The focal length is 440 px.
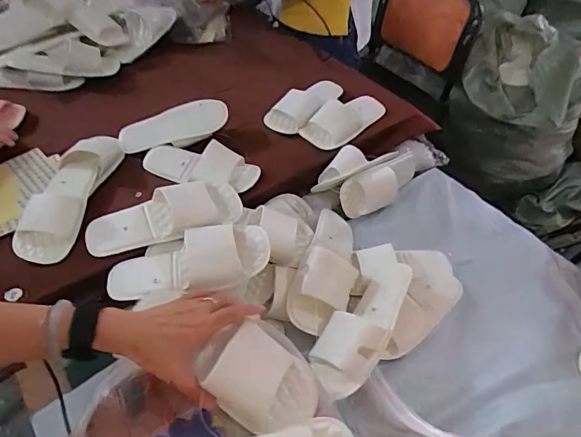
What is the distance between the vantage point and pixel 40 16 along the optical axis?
1.211 m

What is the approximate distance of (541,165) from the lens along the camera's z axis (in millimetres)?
1756

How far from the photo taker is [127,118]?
1.014m

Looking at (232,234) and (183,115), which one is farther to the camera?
(183,115)

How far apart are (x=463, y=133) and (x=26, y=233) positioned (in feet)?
4.938

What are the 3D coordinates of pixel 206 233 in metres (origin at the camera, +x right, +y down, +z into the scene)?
(-0.147, 0.025, 0.777)

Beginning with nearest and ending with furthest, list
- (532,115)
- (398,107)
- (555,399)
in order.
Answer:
(555,399), (398,107), (532,115)

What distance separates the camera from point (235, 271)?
74.3 cm

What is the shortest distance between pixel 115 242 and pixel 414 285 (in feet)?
1.791

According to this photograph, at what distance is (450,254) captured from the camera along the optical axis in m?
0.906

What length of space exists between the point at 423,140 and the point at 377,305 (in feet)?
1.643

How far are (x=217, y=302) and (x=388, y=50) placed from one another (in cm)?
153.5

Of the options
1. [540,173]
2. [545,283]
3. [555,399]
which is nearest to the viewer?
[555,399]

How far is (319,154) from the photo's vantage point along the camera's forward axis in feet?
3.224

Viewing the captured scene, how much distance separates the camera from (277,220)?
85.7cm

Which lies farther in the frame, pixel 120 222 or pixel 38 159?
pixel 38 159

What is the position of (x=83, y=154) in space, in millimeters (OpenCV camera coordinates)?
(-421, -130, 901)

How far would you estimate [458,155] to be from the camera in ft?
5.839

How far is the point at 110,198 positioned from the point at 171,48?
2.004 feet

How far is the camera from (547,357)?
0.773 m

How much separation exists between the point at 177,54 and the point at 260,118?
37.4cm

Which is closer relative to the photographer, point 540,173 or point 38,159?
point 38,159

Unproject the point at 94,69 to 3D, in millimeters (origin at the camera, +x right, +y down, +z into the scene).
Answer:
(-493, -375, 1117)
